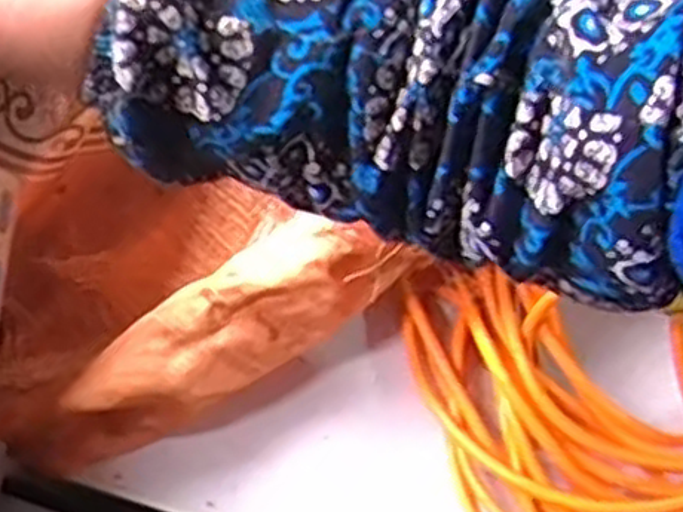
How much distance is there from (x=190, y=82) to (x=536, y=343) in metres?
0.284

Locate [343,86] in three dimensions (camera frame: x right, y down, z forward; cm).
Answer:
(0.1, -5.6, 31.6)

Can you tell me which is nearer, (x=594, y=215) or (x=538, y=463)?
(x=594, y=215)

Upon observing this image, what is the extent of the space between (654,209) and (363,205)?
0.101 metres

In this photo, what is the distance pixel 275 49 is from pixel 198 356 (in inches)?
8.52

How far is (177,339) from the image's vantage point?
48.5 cm

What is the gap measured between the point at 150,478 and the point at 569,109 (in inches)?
12.92

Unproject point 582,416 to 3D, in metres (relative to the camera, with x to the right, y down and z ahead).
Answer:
(0.129, 0.085, 0.528)

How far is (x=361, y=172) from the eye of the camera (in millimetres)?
331

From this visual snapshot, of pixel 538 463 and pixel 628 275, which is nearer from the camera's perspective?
pixel 628 275

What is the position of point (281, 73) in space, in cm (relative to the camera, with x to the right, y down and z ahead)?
(-2.0, -5.9, 31.1)

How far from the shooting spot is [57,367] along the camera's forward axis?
1.727 feet

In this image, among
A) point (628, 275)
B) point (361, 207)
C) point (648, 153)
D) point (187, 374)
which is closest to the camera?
point (648, 153)

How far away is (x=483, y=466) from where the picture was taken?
0.512m

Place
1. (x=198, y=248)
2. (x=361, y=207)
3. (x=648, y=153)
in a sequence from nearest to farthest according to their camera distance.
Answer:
(x=648, y=153)
(x=361, y=207)
(x=198, y=248)

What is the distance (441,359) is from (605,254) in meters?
0.242

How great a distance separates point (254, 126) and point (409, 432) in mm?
273

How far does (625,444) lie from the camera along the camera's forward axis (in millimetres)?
526

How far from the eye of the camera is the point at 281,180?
0.342 meters

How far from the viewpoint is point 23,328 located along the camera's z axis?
20.86 inches

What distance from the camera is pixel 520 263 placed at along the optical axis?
0.336m

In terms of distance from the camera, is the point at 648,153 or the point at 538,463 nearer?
the point at 648,153

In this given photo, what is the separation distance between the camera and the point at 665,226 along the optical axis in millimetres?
293
